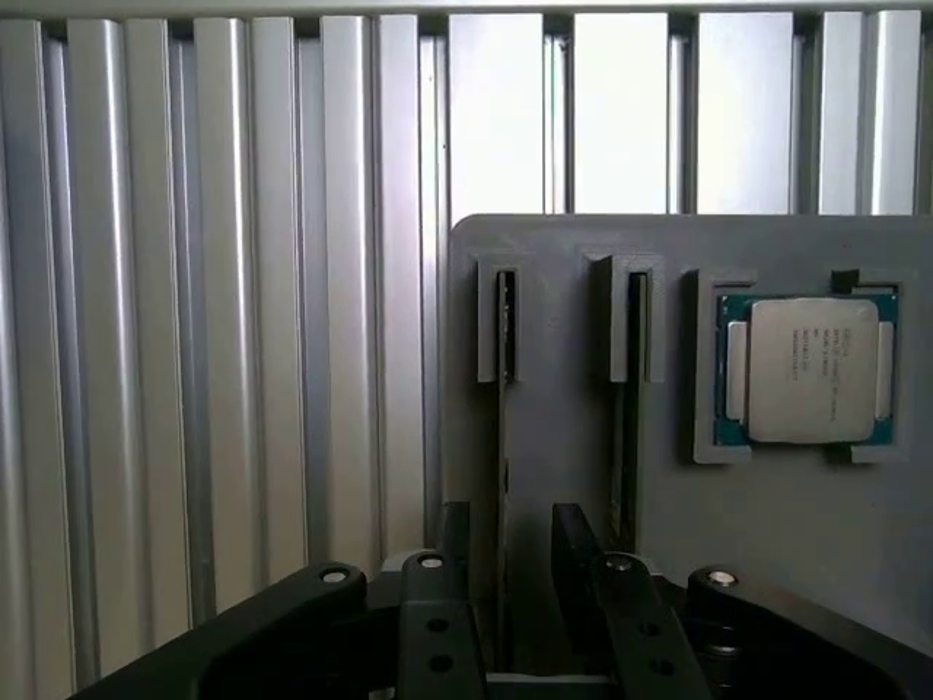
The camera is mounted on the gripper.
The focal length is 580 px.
Do you know how wide the square silver chip at pixel 814,346 is?
=> 4 cm.
In this picture, how far from the camera is the square silver chip at pixel 814,346?
Options: 16 cm | 25 cm | 38 cm | 11 cm
=> 16 cm
